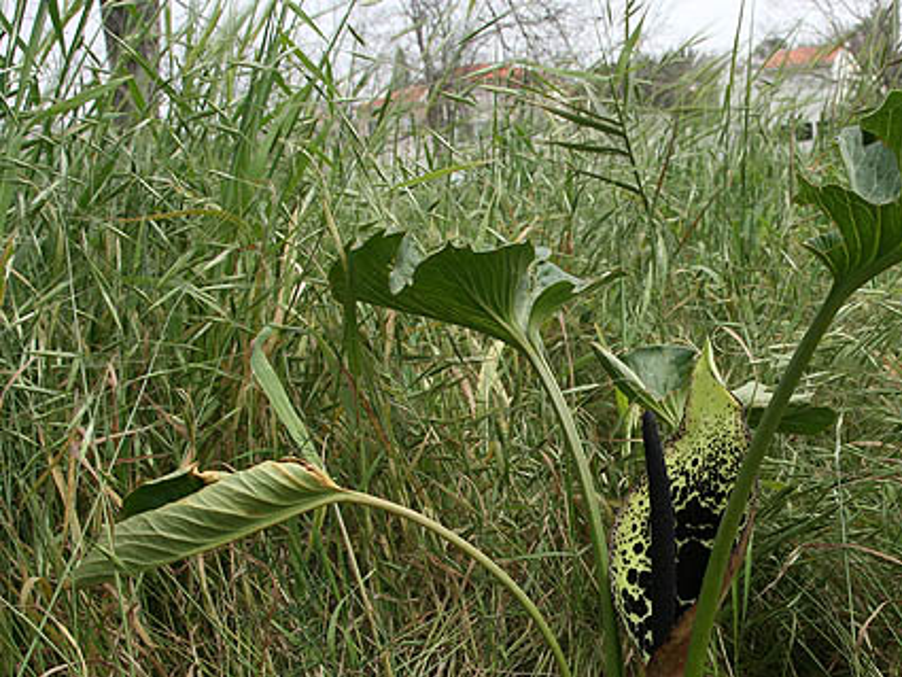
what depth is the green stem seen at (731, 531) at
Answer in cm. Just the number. 99.6
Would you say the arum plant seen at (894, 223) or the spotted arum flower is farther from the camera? spotted arum flower
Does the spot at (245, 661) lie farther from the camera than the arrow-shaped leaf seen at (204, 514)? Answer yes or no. yes
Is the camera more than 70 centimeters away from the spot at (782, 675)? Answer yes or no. yes
